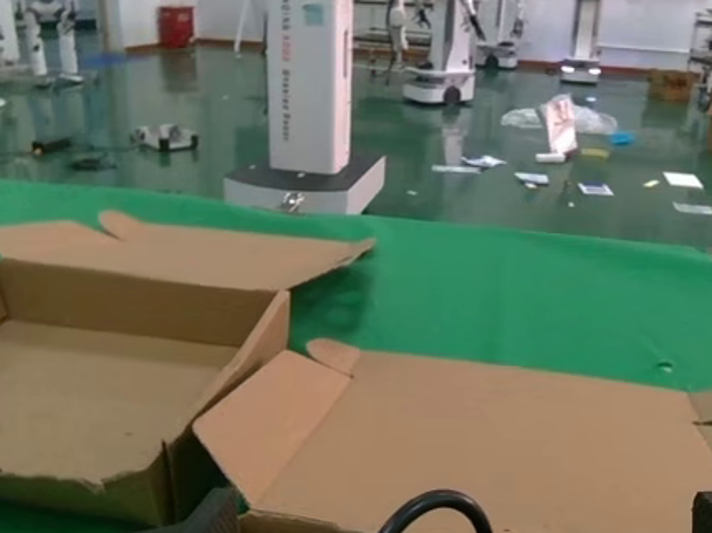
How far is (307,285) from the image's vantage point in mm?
620

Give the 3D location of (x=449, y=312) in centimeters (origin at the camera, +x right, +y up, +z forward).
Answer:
(8.4, -4.0, 57.4)

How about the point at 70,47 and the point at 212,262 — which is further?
the point at 70,47

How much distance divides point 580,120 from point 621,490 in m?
5.003

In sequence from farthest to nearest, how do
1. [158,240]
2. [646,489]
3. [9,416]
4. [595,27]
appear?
[595,27] → [158,240] → [9,416] → [646,489]

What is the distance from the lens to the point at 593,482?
0.343 metres

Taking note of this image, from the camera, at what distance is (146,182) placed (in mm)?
3515

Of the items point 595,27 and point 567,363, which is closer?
point 567,363

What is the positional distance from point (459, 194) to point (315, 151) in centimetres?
102.6

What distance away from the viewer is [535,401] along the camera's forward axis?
1.419ft

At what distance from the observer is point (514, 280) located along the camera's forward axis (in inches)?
24.88

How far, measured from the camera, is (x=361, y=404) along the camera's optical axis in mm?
418

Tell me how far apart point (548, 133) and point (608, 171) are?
57.9 cm

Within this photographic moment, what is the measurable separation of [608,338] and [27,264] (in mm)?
474

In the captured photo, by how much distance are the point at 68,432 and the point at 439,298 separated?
31.7 cm

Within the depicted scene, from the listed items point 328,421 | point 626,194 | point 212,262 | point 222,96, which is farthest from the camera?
point 222,96

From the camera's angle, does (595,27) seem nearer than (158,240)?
No

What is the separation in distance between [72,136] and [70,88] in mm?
1783

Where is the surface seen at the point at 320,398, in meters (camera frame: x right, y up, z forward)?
(-0.021, -0.082, 0.414)

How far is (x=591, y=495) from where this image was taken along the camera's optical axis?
331 millimetres

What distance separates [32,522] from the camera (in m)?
0.359

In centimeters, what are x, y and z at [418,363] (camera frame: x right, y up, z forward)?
(4.7, -7.2, 48.8)

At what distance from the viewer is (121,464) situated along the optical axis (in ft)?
1.302
